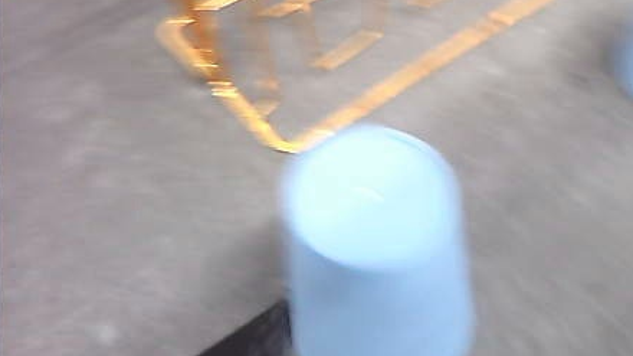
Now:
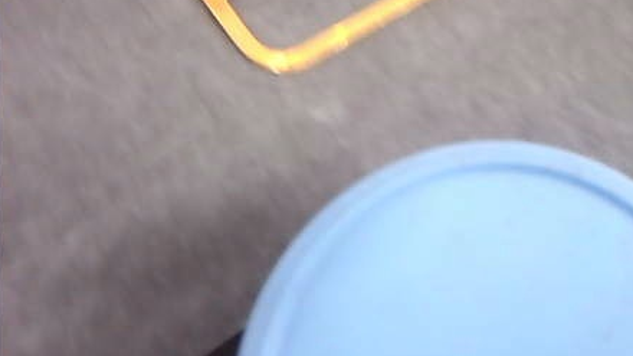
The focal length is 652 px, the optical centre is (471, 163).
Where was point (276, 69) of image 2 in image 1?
[291, 151]
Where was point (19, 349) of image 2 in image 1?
[161, 298]
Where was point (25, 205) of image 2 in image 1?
[161, 229]
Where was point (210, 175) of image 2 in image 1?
[257, 207]
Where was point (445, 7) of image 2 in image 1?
[383, 112]
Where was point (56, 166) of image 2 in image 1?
[176, 209]
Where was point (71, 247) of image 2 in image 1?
[186, 247]
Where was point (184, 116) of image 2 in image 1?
[242, 179]
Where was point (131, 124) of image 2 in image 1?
[214, 186]
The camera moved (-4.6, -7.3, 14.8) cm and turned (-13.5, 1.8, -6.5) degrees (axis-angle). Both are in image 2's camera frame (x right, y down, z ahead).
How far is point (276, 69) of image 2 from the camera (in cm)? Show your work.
In image 1: (291, 151)
Lens distortion: small
Corrected for the turn = (291, 151) rotated by (13.5, -1.8, 6.5) degrees = (273, -30)
Disparity in y = -30 - 69 = -99 px
Pixels from centre = -30 - 163 = -193 px
Depth = (focal length · move down - pixels from centre · move ahead) / disparity = (652 · (-7.3) - (-193) · 14.8) / (-99) = (-4759.6 - (-2856.4)) / (-99) = -1903.2 / (-99) = 19.2 cm
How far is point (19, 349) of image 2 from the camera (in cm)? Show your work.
In image 1: (161, 298)
Lens distortion: small
Corrected for the turn = (161, 298) rotated by (13.5, -1.8, 6.5) degrees = (135, 107)
Disparity in y = 107 - 349 = -242 px
Pixels from centre = 107 - 163 = -56 px
Depth = (focal length · move down - pixels from centre · move ahead) / disparity = (652 · (-7.3) - (-56) · 14.8) / (-242) = (-4759.6 - (-828.8)) / (-242) = -3930.8 / (-242) = 16.2 cm
